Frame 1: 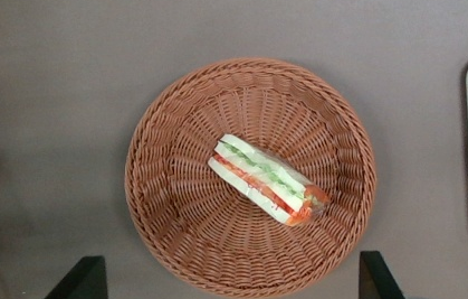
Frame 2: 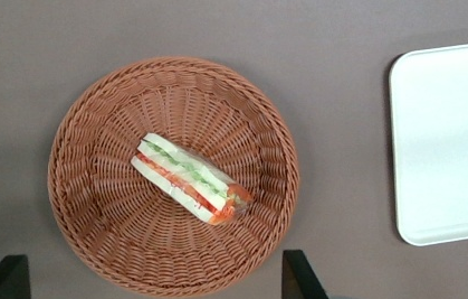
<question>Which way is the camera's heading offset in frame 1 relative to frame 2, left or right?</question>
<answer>left</answer>
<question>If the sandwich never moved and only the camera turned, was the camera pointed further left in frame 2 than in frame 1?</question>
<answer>no</answer>
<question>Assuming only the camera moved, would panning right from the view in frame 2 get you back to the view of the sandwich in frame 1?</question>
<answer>no</answer>
